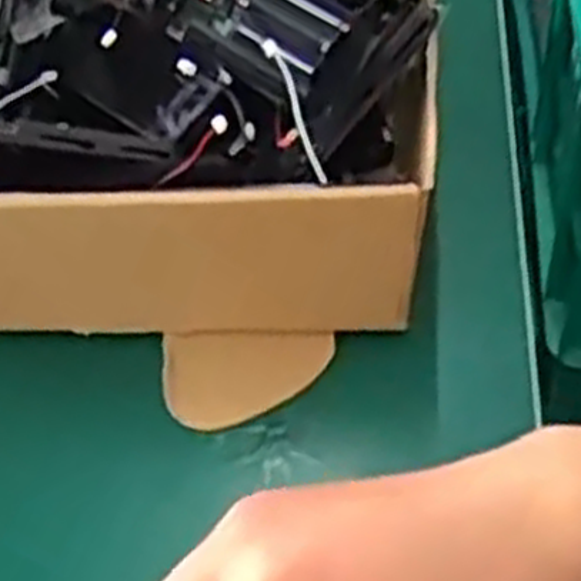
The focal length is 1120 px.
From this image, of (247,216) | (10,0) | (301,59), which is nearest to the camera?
(247,216)

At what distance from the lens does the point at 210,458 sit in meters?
0.39

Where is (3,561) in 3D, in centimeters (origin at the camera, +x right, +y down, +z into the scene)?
(-9.5, 9.0, 36.1)

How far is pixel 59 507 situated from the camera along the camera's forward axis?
1.228ft

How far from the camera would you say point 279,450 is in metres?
0.39

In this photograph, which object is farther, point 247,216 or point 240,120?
point 240,120

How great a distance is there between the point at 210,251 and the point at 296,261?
3.0 centimetres

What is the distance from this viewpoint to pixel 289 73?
1.366ft

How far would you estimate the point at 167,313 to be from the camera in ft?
1.36

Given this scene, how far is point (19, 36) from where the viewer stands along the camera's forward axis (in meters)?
0.45

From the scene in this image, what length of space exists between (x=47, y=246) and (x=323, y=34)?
126mm

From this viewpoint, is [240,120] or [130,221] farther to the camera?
[240,120]

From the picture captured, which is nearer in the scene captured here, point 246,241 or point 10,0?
point 246,241

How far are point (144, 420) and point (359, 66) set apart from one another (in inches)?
5.88

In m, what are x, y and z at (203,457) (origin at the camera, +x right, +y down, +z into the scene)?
(-0.030, 0.058, 0.387)

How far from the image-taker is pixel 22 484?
0.38 meters

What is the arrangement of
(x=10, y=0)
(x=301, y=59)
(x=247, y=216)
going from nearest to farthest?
1. (x=247, y=216)
2. (x=301, y=59)
3. (x=10, y=0)

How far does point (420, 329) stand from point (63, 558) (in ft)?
0.51

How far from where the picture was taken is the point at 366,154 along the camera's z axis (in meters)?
0.46

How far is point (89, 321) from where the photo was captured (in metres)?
0.42

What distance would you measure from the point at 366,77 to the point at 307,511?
0.18 m

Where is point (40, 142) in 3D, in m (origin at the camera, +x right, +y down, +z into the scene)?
(-0.087, -0.052, 0.393)

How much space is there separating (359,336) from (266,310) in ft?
0.12
